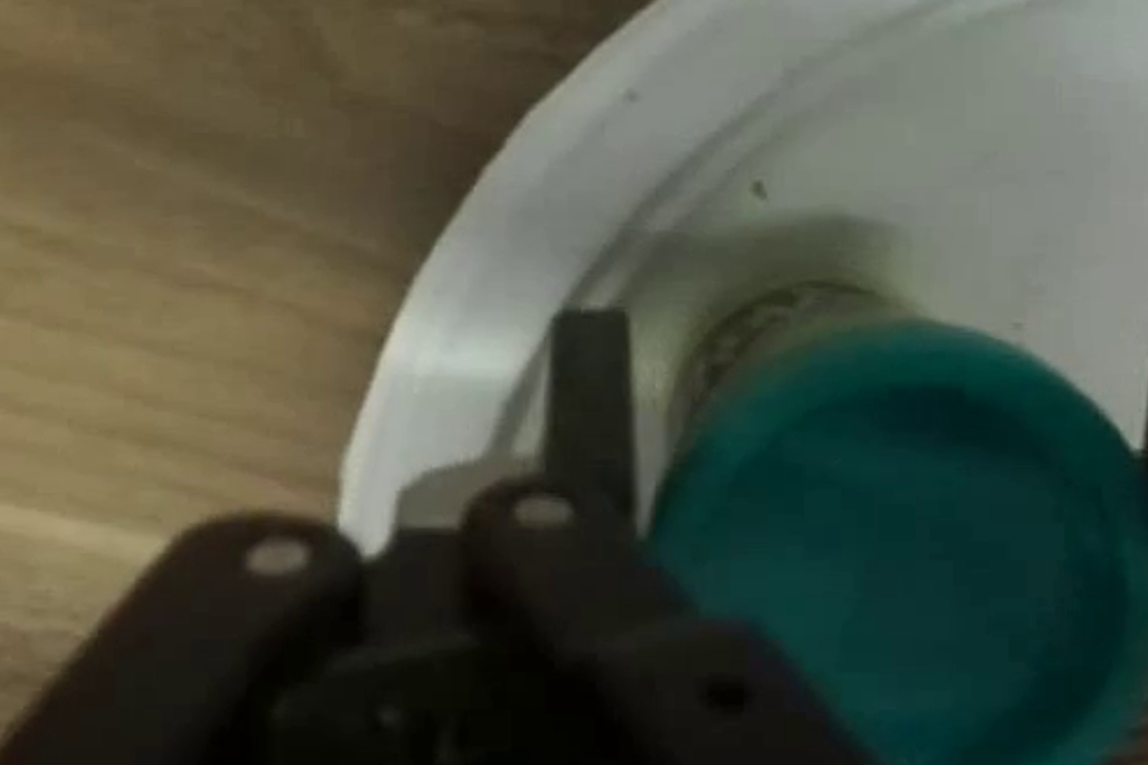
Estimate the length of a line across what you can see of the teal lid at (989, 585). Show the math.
Actual span ≈ 5.0 cm
Opposite edges: (744, 373), (1138, 714)
Span in the image = √((1138 - 744)² + (714 - 373)²) = 521 px
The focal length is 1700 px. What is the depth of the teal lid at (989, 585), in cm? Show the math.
Distance from the camera = focal length × actual span / span in the image = 1700 × 5.0 / 521 = 16.3 cm
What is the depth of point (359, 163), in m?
0.21
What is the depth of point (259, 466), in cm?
22.1
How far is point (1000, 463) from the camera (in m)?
0.17
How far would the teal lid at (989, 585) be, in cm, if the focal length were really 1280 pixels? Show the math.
Distance from the camera = focal length × actual span / span in the image = 1280 × 5.0 / 521 = 12.3 cm
